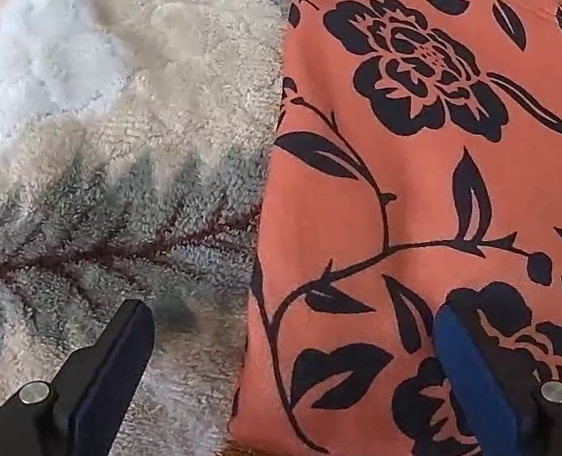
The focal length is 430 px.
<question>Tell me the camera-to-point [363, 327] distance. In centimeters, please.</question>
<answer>11.1</answer>
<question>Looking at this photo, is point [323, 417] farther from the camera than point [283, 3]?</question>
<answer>No</answer>
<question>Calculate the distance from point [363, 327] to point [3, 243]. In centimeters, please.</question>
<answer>11.6</answer>
